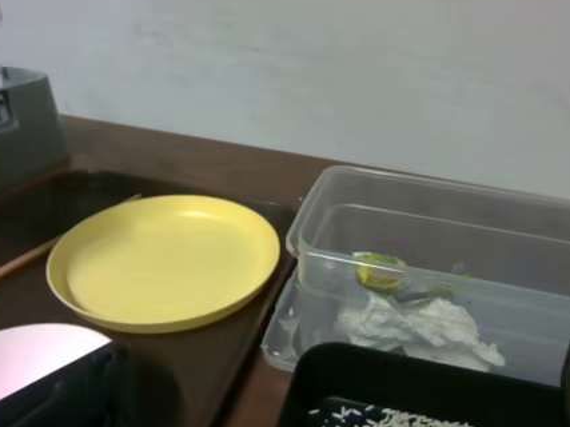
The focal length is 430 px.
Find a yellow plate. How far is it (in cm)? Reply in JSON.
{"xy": [162, 263], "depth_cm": 37.8}
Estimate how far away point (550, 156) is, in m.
0.56
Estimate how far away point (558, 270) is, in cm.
35.9
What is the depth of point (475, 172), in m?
0.59
